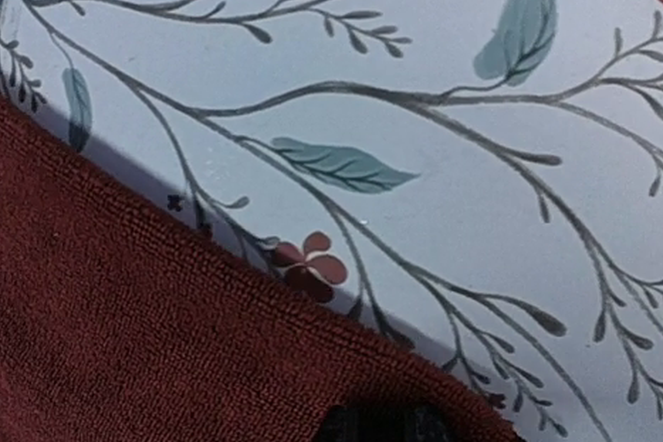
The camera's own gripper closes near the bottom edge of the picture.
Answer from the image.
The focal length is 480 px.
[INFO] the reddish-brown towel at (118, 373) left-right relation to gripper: left
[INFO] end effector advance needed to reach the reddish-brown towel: 10 mm
